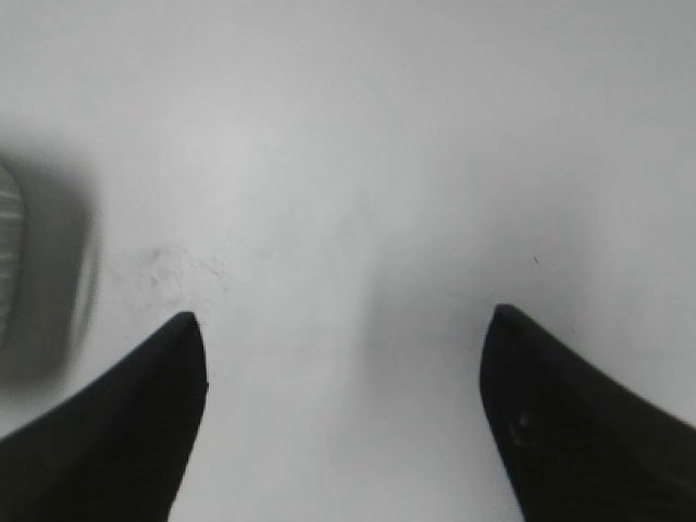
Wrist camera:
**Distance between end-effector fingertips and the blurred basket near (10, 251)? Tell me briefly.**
About 24.2cm from the blurred basket near (10, 251).

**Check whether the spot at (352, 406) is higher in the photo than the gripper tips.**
No.

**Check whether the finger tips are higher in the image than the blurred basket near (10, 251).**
No.

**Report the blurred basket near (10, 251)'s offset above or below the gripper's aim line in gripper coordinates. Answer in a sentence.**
You'd move 4.9cm down.

